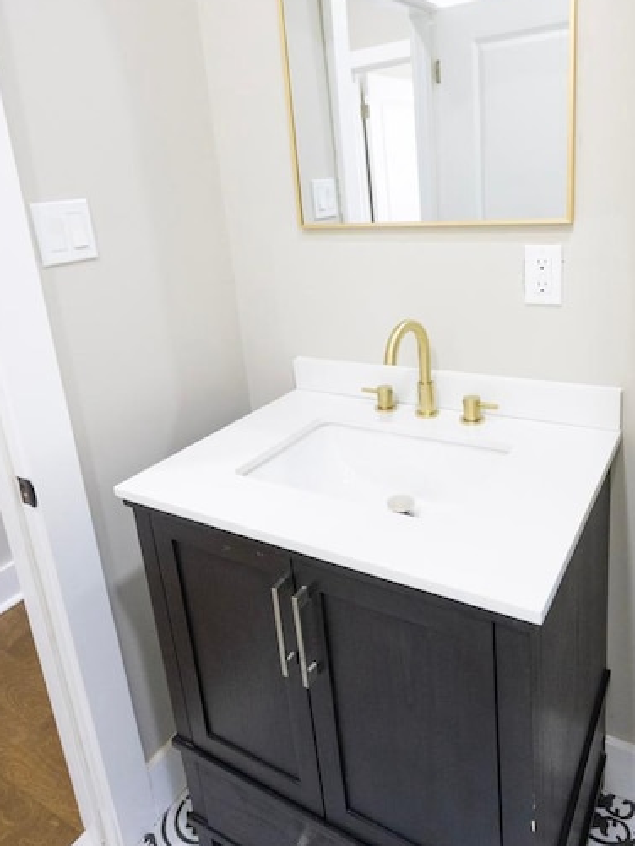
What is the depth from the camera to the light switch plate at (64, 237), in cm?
121.0
